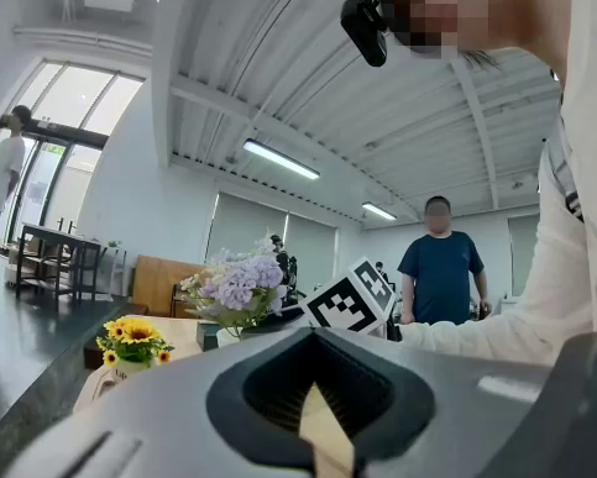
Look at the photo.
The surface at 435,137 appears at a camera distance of 1.89 m.
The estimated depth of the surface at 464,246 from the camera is 1.04 m.
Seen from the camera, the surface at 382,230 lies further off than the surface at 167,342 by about 4.15 m.
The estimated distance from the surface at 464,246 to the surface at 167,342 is 1.78 m.
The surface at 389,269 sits 4.39 m from the camera.
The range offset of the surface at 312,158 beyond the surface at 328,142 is 0.46 m.
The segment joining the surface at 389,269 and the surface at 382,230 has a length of 1.09 m.
